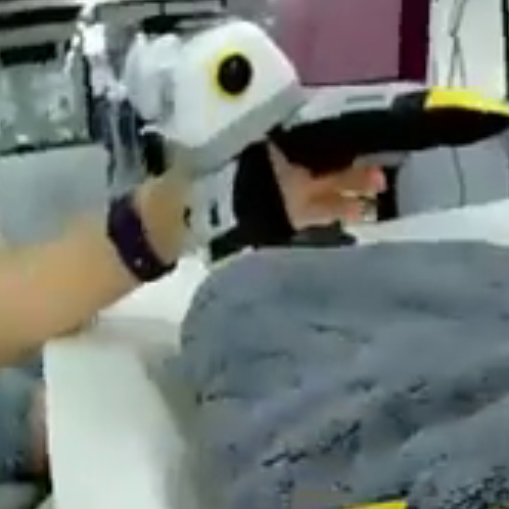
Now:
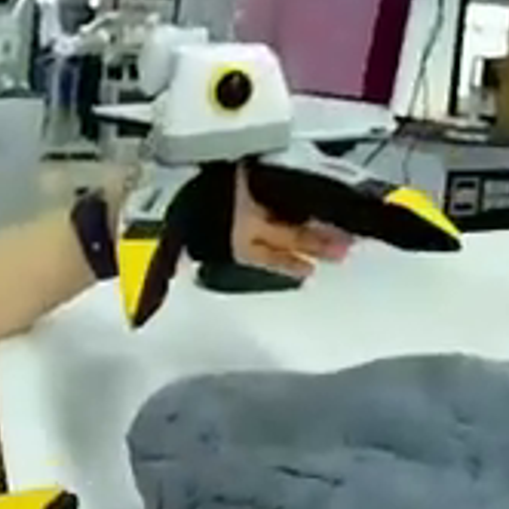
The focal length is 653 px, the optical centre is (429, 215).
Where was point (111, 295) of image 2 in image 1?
[167, 281]
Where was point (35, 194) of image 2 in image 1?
hidden
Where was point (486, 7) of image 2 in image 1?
out of view
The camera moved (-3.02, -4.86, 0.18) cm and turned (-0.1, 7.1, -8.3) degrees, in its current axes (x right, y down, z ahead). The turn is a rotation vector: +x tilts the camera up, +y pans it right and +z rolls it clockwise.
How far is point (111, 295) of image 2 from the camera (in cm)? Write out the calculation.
Match in image 1: (167, 281)
Lens distortion: too large to triangulate
Estimated depth ~ 48.8 cm
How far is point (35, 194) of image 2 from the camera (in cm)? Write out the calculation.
Match in image 1: hidden, so can't triangulate
Estimated depth ~ 268.4 cm
